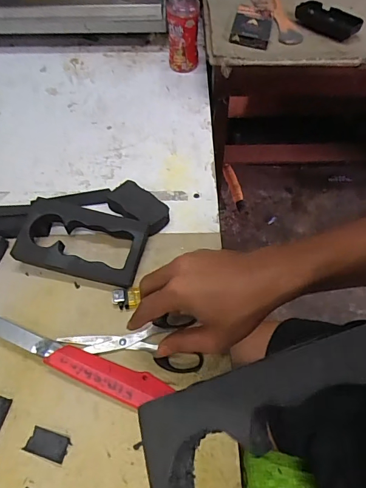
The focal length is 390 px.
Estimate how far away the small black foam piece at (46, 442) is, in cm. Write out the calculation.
Endpoints: (28, 438), (67, 453)
Actual size ≈ 3.8 cm
Size in the image = √((67 - 28)² + (453 - 438)²) = 42 px
Distance from the camera = focal length · actual size / size in the image = 390 · 3.8 / 42 = 35.3 cm
